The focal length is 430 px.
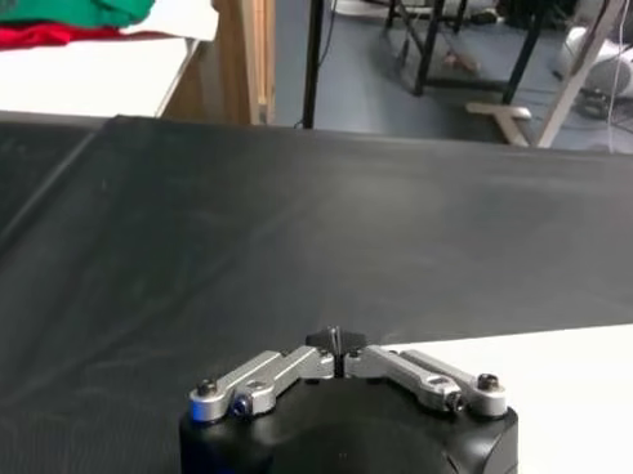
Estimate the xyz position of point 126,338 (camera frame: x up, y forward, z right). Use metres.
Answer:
(-0.057, 0.236, -0.106)

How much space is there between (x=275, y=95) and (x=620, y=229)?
1.986m

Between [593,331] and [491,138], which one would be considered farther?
[491,138]

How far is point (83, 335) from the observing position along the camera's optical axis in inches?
9.25

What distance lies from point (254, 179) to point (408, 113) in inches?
75.40

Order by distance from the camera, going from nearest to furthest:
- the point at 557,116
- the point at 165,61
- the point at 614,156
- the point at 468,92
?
the point at 614,156 → the point at 165,61 → the point at 557,116 → the point at 468,92

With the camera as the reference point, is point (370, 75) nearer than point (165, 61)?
No

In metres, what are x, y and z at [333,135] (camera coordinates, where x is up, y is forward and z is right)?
(0.095, 0.399, 0.016)

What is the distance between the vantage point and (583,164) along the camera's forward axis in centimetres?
39.8

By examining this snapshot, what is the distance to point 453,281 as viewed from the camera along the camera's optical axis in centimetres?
28.5

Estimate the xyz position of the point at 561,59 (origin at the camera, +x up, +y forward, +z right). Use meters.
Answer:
(1.067, 2.533, 1.476)

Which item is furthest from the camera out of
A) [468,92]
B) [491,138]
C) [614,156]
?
[468,92]

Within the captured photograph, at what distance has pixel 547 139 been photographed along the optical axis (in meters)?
1.681

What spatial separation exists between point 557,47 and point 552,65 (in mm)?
352

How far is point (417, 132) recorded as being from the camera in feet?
6.522

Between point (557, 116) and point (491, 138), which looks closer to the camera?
point (557, 116)

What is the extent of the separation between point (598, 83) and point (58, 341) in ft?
9.345

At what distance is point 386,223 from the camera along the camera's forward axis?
1.051ft

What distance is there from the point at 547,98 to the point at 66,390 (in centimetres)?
269.8

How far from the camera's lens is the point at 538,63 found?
269.3cm

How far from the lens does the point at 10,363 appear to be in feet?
0.722

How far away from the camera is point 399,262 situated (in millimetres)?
294

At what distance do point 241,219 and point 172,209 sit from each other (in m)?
0.053
